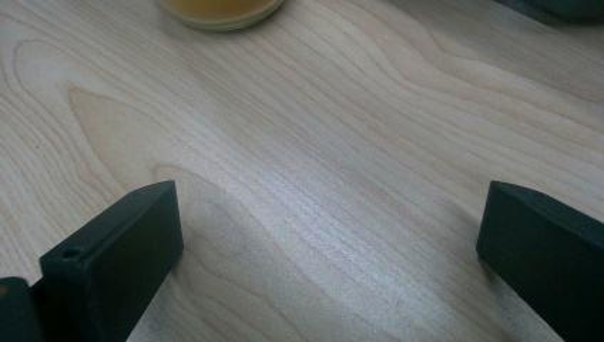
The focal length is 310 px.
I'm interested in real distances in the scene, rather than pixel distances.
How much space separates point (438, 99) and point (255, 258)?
9.8cm

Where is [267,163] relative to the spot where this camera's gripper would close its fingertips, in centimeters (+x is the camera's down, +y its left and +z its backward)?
(-1.0, 2.2, -0.4)

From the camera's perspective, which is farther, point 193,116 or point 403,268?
point 193,116

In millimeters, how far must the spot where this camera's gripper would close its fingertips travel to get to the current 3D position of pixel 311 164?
11

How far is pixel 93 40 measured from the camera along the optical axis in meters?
0.150

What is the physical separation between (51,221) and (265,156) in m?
0.077

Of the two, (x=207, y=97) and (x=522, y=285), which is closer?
(x=522, y=285)

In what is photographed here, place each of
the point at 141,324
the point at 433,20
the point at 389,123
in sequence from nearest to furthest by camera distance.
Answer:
the point at 141,324 → the point at 389,123 → the point at 433,20

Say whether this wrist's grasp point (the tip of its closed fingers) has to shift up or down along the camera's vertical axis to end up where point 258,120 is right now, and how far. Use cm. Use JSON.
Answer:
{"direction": "up", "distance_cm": 2.7}

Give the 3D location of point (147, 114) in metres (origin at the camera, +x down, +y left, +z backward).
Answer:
(-0.023, 0.064, -0.128)

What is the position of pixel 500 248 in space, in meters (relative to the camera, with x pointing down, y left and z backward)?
(0.019, -0.049, -0.076)

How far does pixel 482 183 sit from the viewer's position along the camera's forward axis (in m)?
0.111

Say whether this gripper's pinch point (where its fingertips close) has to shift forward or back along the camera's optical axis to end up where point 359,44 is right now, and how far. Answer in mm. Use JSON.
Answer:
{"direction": "forward", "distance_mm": 34}

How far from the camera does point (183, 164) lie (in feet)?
0.381

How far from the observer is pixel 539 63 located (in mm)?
139

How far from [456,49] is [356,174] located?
0.276 feet

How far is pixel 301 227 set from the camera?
10.4cm

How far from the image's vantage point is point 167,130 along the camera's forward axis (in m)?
0.124

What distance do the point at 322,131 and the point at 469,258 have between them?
67 millimetres

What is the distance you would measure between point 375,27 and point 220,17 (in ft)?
0.245

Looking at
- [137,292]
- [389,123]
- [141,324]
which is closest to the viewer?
[137,292]

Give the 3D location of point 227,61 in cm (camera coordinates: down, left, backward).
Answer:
(-5.0, 3.4, -14.2)

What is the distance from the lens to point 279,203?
0.108 metres

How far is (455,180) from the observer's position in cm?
11.2

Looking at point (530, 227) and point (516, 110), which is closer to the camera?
point (530, 227)

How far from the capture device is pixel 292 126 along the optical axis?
0.408 feet

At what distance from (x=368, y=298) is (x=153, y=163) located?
0.090 m
